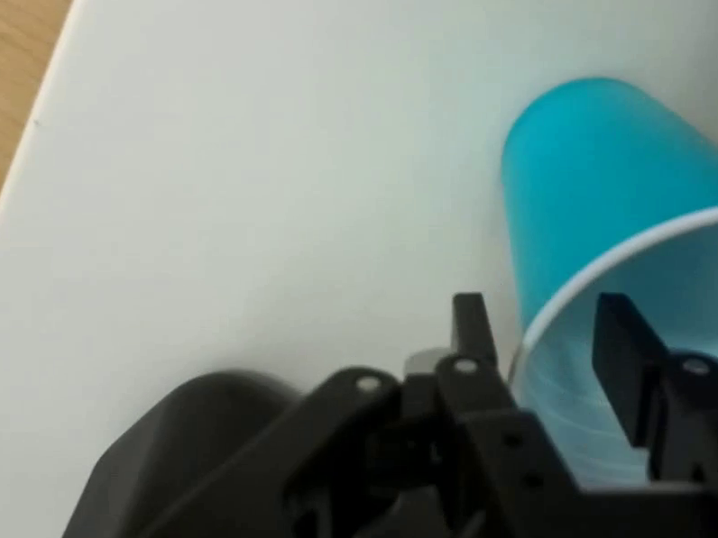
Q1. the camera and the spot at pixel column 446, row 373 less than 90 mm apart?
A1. No

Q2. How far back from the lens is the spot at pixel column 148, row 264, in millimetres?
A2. 286

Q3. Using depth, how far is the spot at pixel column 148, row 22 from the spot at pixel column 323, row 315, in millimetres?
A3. 138

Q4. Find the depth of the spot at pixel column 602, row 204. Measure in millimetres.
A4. 150

